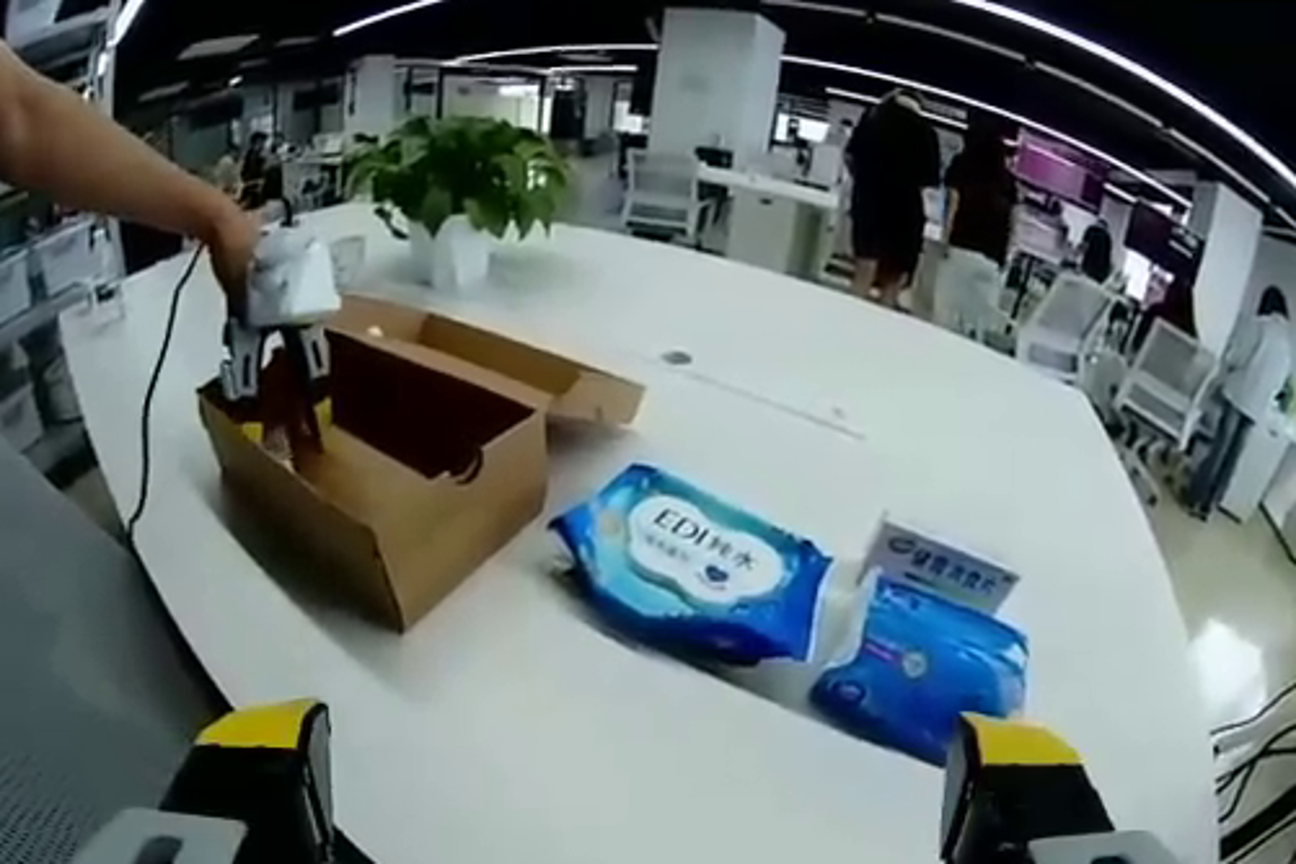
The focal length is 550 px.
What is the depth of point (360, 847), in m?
0.20
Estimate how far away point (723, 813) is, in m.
0.24
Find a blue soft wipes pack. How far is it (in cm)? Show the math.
Position in the image: (679, 570)
Opposite edges: (565, 514), (812, 633)
Span in the image = sqrt((812 - 565)^2 + (633 - 514)^2) = 274 px
Physical span ≈ 17.3 cm
Distance from the camera = focal length * physical span / span in the image = 550 * 17.3 / 274 = 34.7 cm
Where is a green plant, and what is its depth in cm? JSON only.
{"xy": [495, 172], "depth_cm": 74.5}
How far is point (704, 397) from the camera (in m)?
0.61
